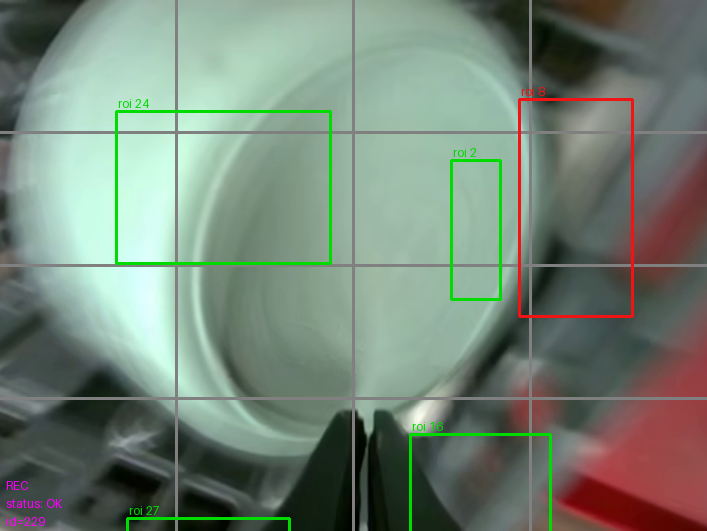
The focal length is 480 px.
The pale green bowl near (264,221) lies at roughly 4 in from the camera.
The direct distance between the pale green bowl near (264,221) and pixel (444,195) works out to 2 in.
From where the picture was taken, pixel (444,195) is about 5 in away.
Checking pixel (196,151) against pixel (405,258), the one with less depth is pixel (196,151).
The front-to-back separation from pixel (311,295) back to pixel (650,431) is 4 in.
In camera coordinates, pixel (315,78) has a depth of 4 in.
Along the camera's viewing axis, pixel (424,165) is 5 in out.
